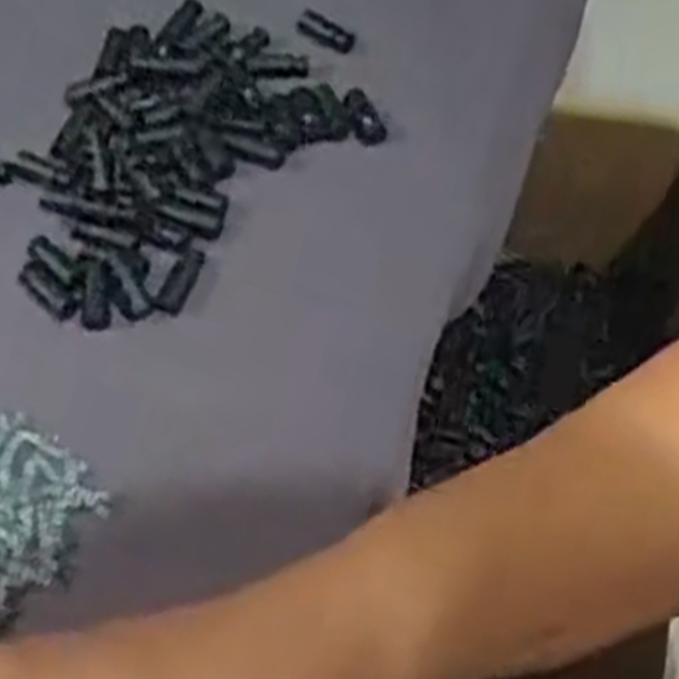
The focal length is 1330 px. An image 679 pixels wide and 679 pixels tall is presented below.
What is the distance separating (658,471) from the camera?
12.75 inches

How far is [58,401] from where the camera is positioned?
454mm

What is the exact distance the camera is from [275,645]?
11.29 inches

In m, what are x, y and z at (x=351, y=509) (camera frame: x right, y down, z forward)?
(0.004, 0.054, 0.433)

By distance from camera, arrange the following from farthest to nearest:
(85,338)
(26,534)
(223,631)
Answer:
(85,338)
(26,534)
(223,631)

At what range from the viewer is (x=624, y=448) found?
1.054ft

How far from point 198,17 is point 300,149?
0.251 ft

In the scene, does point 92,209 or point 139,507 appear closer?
point 139,507

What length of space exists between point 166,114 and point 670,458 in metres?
0.271

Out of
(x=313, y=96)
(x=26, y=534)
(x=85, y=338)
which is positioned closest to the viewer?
(x=26, y=534)

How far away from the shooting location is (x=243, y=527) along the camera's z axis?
43.2 cm

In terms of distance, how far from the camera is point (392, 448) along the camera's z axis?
1.450 feet

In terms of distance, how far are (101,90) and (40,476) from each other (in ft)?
0.553

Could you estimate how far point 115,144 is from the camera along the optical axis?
51.0 cm

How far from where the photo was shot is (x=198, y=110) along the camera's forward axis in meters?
0.518

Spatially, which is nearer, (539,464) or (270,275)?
(539,464)

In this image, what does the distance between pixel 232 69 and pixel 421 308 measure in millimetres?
131

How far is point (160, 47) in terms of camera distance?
0.535 meters

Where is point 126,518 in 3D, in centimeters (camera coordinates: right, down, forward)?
(-6.7, 5.6, 43.4)

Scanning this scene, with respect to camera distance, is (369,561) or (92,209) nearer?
(369,561)

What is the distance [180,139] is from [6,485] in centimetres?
15.2

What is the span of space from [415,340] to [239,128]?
0.114 meters

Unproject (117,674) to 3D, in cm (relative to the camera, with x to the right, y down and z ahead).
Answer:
(-4.5, 6.8, 28.1)
